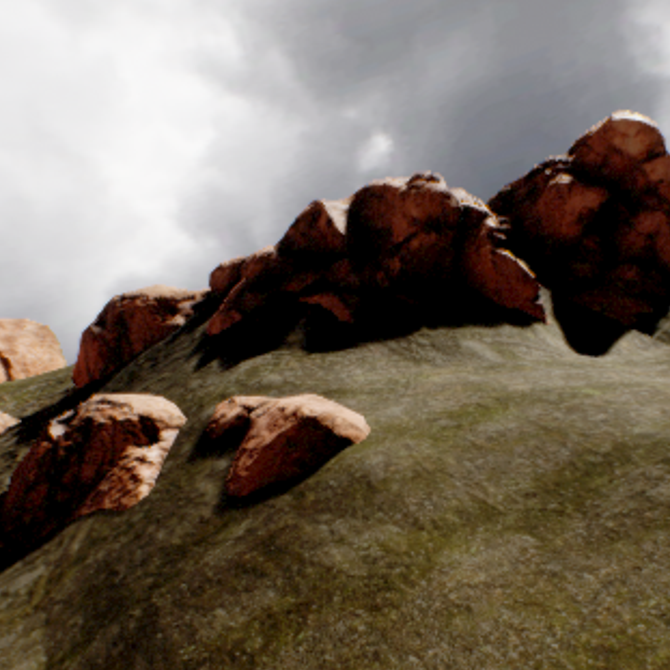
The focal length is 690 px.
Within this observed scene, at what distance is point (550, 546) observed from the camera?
1028cm

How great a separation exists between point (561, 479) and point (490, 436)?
209 centimetres

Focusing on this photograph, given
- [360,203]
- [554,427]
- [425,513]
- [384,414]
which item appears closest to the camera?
[425,513]

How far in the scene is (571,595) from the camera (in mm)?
9231

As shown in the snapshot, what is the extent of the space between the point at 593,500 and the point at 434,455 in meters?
3.18

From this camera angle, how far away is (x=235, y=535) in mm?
12373

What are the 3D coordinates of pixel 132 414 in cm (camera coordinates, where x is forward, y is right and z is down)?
(1886, -522, 222)

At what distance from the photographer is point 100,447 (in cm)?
1841

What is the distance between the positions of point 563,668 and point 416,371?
10.9 meters

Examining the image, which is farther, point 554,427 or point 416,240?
point 416,240

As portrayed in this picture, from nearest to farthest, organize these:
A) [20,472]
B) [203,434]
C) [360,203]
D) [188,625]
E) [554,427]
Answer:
1. [188,625]
2. [554,427]
3. [203,434]
4. [20,472]
5. [360,203]

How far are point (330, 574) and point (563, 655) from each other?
3.85 m

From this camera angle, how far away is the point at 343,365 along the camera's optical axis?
19.3m

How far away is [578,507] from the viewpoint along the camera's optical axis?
11043 millimetres

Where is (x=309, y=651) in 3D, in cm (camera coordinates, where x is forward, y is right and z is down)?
(921, -37, 445)

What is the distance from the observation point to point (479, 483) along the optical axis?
12.0 metres

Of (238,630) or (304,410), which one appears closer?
(238,630)

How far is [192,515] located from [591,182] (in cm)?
2334

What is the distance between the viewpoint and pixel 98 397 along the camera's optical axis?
19796mm

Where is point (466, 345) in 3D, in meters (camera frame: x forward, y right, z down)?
(20.37, 3.96, 0.38)

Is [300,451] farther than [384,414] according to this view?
No

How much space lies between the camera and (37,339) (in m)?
66.2

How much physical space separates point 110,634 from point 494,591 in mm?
6532
